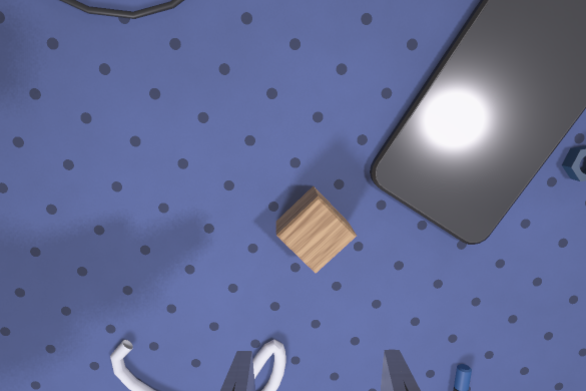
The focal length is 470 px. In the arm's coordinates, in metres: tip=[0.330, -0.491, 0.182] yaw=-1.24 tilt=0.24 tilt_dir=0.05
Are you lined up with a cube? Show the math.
Cube: at (315, 230)
Where the gripper would land: (295, 244)
Error right in the image ≈ 0.009 m
Error up in the image ≈ 0.007 m
Image right, in the arm's axes = (cos(yaw), sin(yaw)) = (cos(-1.24), sin(-1.24)) = (0.325, -0.946)
Image up, in the arm's axes = (-sin(yaw), cos(yaw)) = (0.946, 0.325)
Move = error right × image right + error up × image up = 0.009 × (0.325, -0.946) + 0.007 × (0.946, 0.325) = (0.010, -0.006) m
New position = tip + move = (0.330, -0.491) + (0.010, -0.006) = (0.340, -0.497) m
Length of the move = √(0.010² + (-0.006)²) = 0.012 m
Lined up (within 0.02 m)? 0.012 < 0.02, so yes
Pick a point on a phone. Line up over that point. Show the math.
Phone: at (499, 103)
Where the gripper would land: (295, 244)
Error right in the image ≈ 0.099 m
Error up in the image ≈ 0.061 m
Image right, in the arm's axes = (cos(yaw), sin(yaw)) = (cos(-1.24), sin(-1.24)) = (0.325, -0.946)
Image up, in the arm's axes = (-sin(yaw), cos(yaw)) = (0.946, 0.325)
Move = error right × image right + error up × image up = 0.099 × (0.325, -0.946) + 0.061 × (0.946, 0.325) = (0.090, -0.074) m
New position = tip + move = (0.330, -0.491) + (0.090, -0.074) = (0.420, -0.565) m
Length of the move = √(0.090² + (-0.074)²) = 0.117 m
Lined up before the move (within 0.02 m)? 0.117 ≥ 0.02, so no
